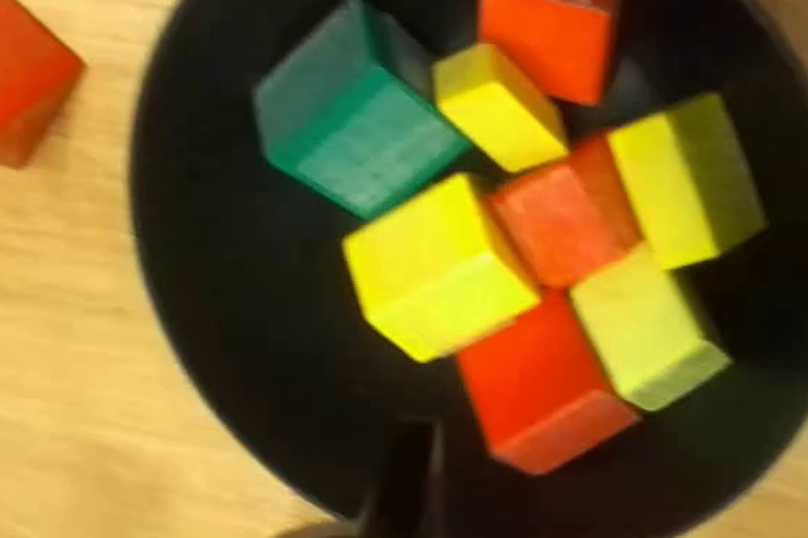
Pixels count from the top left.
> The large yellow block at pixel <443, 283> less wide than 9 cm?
Yes
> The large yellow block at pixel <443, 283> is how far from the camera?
27.3 cm
